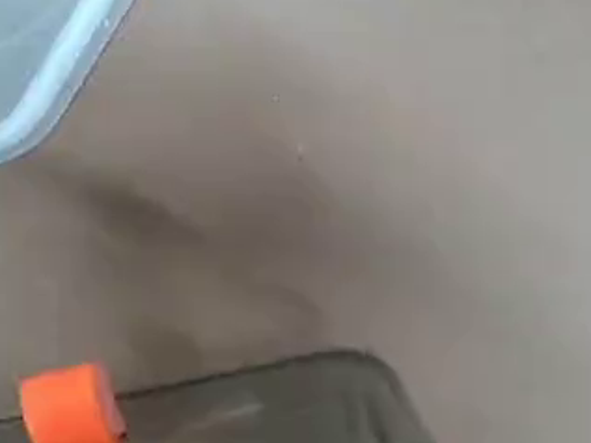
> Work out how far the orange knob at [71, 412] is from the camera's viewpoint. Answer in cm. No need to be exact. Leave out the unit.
13
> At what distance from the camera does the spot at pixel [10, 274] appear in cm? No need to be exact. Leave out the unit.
20
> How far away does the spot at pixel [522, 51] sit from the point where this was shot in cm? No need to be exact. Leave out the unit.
19
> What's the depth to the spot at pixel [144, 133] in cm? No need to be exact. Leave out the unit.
19
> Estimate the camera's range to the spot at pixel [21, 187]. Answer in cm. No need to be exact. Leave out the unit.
19
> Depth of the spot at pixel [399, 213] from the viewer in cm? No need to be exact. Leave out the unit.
20
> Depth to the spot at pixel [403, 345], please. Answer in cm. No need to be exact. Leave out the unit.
22
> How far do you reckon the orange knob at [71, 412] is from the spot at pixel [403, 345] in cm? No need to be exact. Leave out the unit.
12
